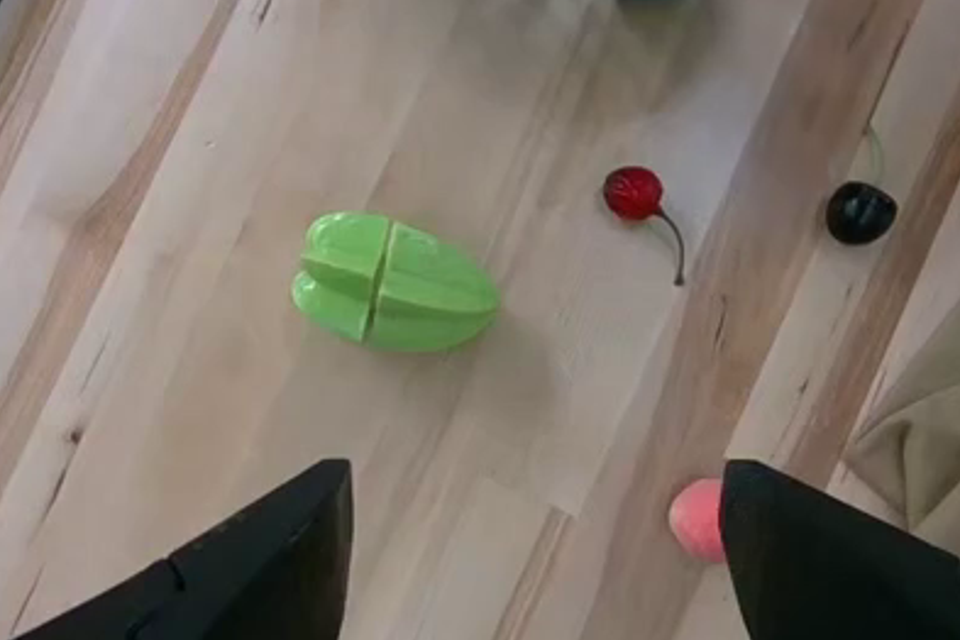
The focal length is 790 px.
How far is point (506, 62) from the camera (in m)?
0.333
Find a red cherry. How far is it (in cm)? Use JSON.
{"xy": [636, 191], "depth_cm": 31.6}
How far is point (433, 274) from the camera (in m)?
0.295
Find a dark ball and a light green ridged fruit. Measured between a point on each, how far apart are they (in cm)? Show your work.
Dark ball: pixel (861, 211), depth ≈ 31.1 cm
Light green ridged fruit: pixel (396, 284), depth ≈ 29.0 cm
Offset in the image plane ≈ 18.4 cm
Depth offset = 31.1 - 29.0 = 2.1 cm
Straight-line distance = √(offset in the image plane² + depth offset²) = √(18.4² + 2.1²) = 18.5 cm
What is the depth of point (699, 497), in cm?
30.9
